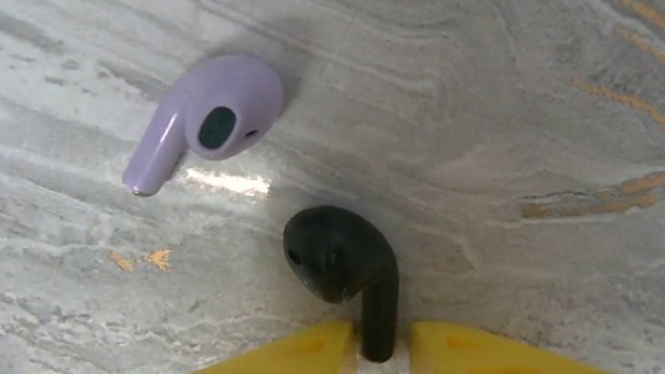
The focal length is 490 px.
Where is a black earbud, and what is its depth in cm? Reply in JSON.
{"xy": [338, 254], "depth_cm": 7.5}
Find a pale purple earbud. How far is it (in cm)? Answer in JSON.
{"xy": [222, 105], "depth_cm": 6.2}
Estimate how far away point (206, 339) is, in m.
0.095
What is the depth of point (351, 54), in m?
0.073
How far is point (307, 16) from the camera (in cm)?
7.2
